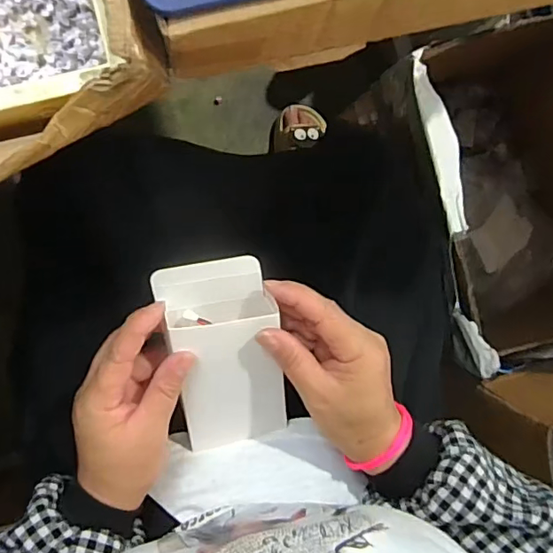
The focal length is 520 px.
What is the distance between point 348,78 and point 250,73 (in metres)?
0.186

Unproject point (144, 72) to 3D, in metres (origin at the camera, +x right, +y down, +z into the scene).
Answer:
(-0.059, -0.091, 0.220)

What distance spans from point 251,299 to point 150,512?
0.159 m

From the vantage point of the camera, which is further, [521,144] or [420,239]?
[521,144]

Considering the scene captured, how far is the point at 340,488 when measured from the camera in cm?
36.9

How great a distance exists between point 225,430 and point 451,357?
0.484 meters

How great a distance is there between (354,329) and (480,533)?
0.141 meters

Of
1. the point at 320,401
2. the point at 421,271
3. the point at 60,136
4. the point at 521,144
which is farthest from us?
the point at 521,144

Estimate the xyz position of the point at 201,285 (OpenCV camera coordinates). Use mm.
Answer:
(-49, 5, 326)

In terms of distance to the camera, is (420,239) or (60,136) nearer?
(60,136)

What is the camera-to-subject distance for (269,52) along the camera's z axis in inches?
9.77

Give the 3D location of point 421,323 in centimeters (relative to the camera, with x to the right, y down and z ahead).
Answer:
(13.6, 4.3, 51.6)

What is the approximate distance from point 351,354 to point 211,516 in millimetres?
137

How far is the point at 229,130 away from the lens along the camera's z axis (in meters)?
1.003

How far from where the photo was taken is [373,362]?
0.329 metres

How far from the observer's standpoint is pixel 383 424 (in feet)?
1.117

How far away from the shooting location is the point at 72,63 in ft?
0.781

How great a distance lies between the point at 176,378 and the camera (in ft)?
1.058

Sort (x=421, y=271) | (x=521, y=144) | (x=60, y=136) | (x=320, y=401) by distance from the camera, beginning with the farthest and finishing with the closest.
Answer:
(x=521, y=144) → (x=421, y=271) → (x=320, y=401) → (x=60, y=136)

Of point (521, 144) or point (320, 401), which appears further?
point (521, 144)

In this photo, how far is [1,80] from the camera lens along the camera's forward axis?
235 mm

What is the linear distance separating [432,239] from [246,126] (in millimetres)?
556

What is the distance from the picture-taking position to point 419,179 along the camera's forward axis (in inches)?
27.36
